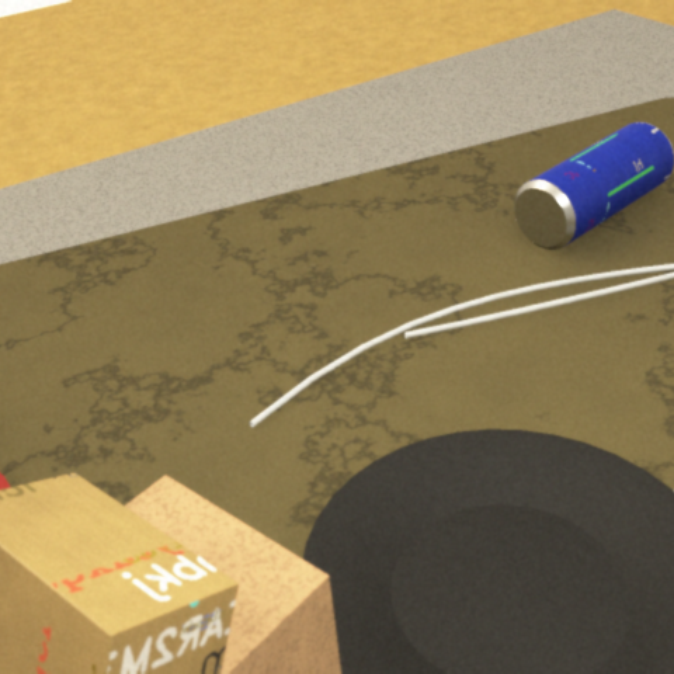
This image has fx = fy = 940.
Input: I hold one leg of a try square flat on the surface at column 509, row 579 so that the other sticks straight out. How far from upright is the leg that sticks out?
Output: 0°
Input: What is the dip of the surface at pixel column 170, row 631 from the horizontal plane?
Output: 90°
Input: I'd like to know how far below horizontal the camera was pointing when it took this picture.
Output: 35°
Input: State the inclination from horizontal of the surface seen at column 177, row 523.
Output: 0°
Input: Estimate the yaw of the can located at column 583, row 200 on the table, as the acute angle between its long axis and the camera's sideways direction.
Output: 43°
